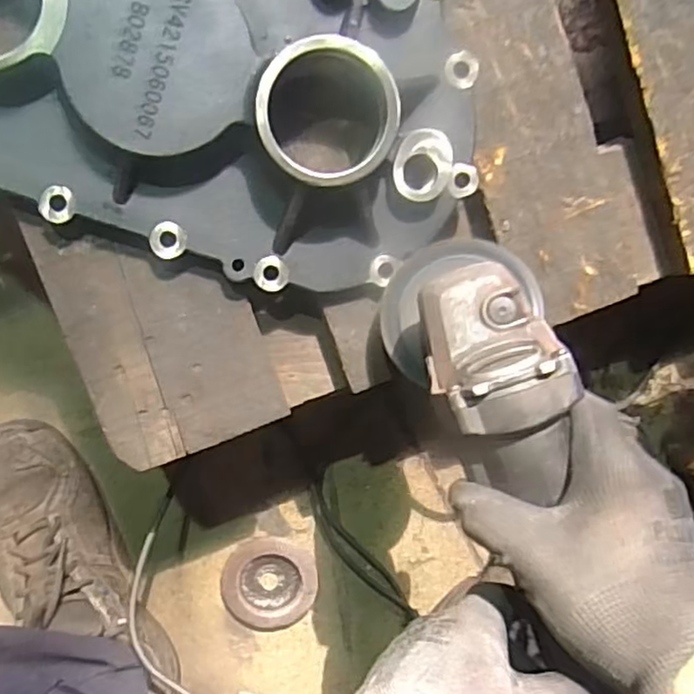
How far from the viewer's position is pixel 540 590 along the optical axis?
314 millimetres

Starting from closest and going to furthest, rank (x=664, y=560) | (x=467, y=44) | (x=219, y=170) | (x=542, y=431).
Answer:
(x=664, y=560) → (x=542, y=431) → (x=219, y=170) → (x=467, y=44)

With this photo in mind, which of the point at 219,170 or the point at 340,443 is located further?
the point at 340,443

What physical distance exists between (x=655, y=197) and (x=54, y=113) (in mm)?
411

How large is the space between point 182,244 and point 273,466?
0.255 meters

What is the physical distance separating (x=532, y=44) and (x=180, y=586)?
1.691 feet

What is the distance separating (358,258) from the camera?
1.422 ft

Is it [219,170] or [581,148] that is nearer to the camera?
[219,170]

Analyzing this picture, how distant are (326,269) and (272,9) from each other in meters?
0.164

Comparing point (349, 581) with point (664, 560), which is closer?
point (664, 560)

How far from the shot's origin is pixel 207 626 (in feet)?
1.912

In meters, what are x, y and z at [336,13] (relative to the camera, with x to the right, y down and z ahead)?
(-0.010, -0.206, 0.414)

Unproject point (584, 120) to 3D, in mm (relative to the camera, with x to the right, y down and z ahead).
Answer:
(155, -151, 472)

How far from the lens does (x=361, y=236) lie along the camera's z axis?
431 millimetres

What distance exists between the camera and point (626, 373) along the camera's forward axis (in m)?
0.644

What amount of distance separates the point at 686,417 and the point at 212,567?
46.8 centimetres

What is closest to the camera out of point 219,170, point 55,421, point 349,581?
point 219,170

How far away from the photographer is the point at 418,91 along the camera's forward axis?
0.436m

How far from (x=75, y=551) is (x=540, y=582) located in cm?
35.5

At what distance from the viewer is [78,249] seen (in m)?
0.404

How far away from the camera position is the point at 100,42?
365mm

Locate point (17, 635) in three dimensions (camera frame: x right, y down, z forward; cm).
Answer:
(-21.5, 18.8, 38.5)

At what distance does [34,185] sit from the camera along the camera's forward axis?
38.3cm
